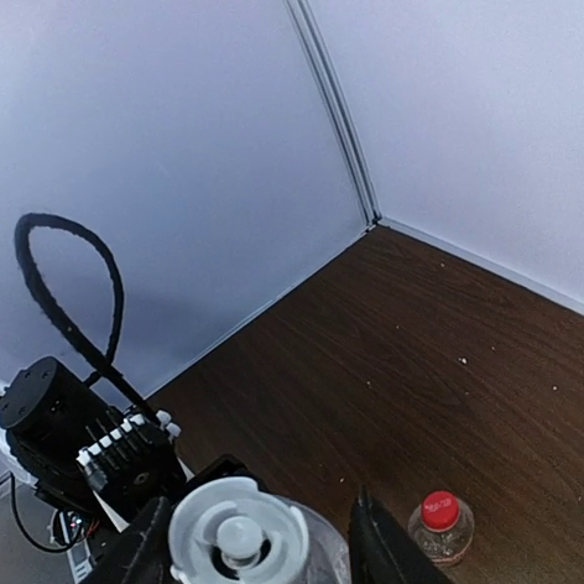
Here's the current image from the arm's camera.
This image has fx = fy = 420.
the red cap side relative to gripper (left/right) = Right.
end effector to the red cap axial = 12.5 centimeters.
